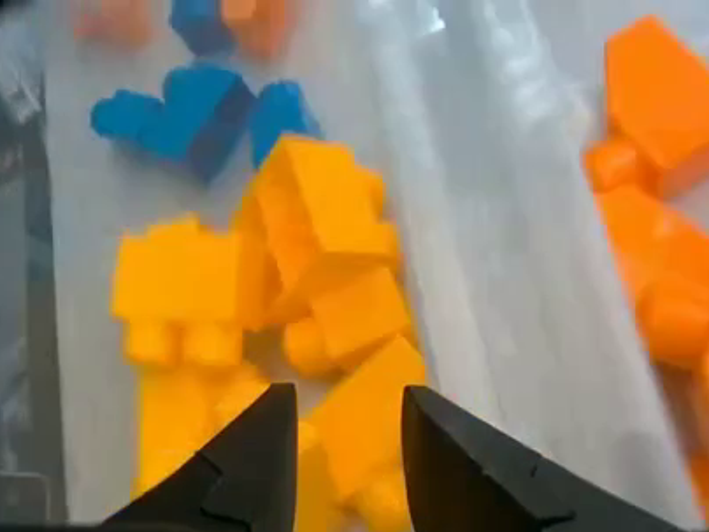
**What's the approach distance from the fingertips to the blue block @ <281, 115>?**
0.231 m

**Which way is the yellow block @ <362, 316> from the fingertips, left or right, and how far?**
right: 0.016 m

**Is the orange block @ <681, 116> within a radius of 0.3 m around the gripper fingertips?**
yes

